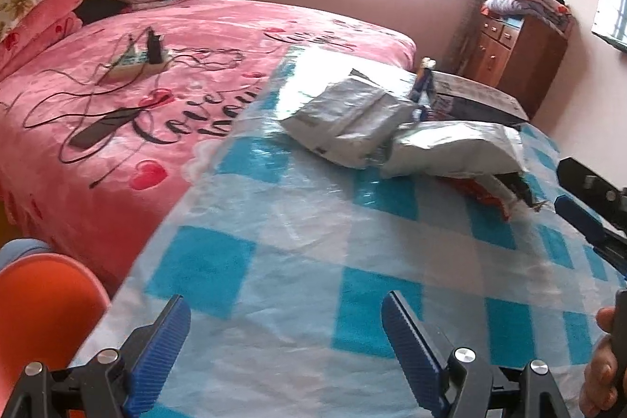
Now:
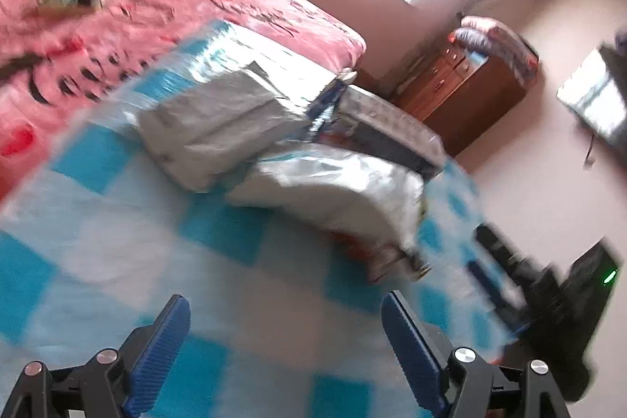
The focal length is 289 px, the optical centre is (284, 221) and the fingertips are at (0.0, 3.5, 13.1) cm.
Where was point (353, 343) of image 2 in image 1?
[506, 272]
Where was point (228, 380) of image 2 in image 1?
[427, 309]
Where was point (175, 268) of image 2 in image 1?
[359, 228]
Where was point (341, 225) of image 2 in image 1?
[473, 173]
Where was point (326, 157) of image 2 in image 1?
[443, 126]
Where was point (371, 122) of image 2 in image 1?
[462, 96]
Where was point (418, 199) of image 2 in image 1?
[520, 142]
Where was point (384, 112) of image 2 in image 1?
[468, 86]
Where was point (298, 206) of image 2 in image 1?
[438, 164]
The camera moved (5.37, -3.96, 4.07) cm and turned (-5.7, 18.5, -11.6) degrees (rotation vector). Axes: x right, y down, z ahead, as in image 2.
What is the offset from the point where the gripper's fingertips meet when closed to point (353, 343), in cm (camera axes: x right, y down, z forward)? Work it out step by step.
Same point in image 1: (506, 272)
Lens distortion: too large to triangulate
Depth by eye ≈ 19.6 cm
Right of the camera ≈ 5.1 cm
Down from the camera ≈ 9.1 cm
From the fingertips = (right, down, depth) − fingertips = (5.1, 9.1, 19.6) − (0.0, 3.5, 13.1) = (5.1, 5.6, 6.5) cm
Would closing now pinch that exact spot? no
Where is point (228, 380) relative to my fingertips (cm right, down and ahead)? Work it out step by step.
Same point in image 1: (427, 309)
Lens distortion: noticeable, but triangulation still works here
With the camera's turn undone = (427, 309) rotated by (5.7, -18.5, 11.6) degrees = (307, 287)
Disparity in y = 287 − 380 = -93 px
Pixels from centre = 287 − 221 = 66 px
Depth = (focal length × move down − pixels from centre × move ahead) / disparity = (289 × (-3.96) − 66 × 4.07) / (-93) = (-1144.44 − 268.62) / (-93) = -1413.06 / (-93) = 15.2 cm
Right of the camera ≈ -3.4 cm
Down from the camera ≈ 9.5 cm
From the fingertips = (right, down, depth) − fingertips = (-3.4, 9.5, 15.2) − (0.0, 3.5, 13.1) = (-3.4, 6.0, 2.1) cm
Would closing now pinch that exact spot? no
